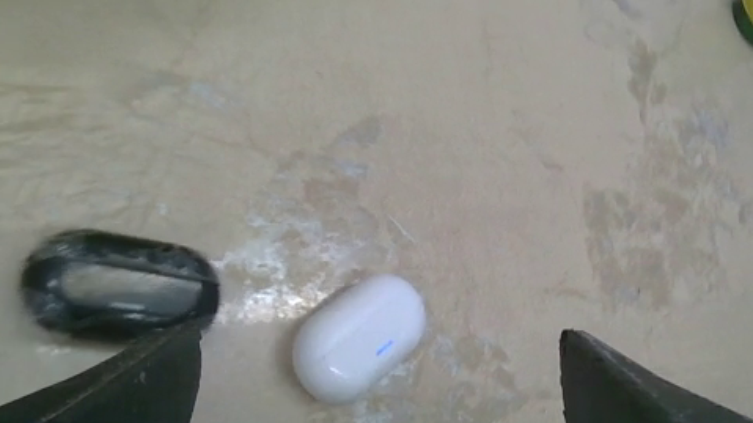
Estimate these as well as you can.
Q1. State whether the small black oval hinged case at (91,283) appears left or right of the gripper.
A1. Left, as far as I can tell.

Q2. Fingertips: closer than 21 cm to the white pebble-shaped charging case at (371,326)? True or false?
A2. true

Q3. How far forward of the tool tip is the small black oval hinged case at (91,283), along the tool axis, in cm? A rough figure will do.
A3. Approx. 5 cm.

